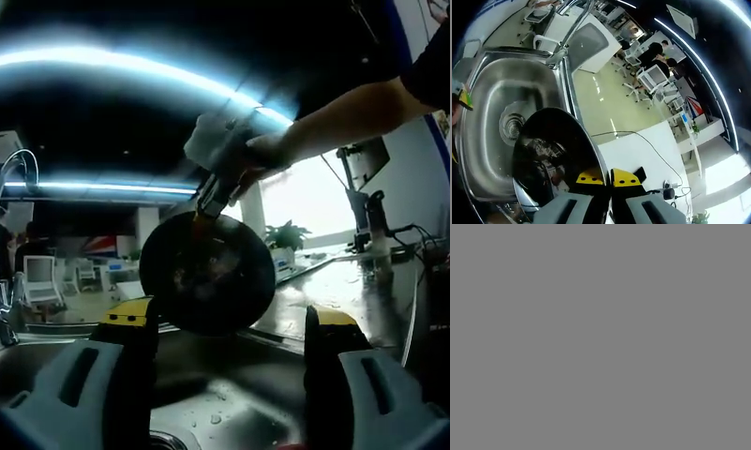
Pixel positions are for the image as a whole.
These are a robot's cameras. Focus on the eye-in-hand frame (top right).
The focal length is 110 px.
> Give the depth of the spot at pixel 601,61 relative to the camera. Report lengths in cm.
about 179.9 centimetres
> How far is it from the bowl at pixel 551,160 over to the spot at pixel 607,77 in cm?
about 233.0 centimetres
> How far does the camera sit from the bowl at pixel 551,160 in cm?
about 15.1 centimetres
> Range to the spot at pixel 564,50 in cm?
about 29.5 centimetres
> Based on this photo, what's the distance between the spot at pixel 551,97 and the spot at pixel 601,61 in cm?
about 165.6 centimetres
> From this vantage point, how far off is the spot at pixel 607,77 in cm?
about 231.3 centimetres
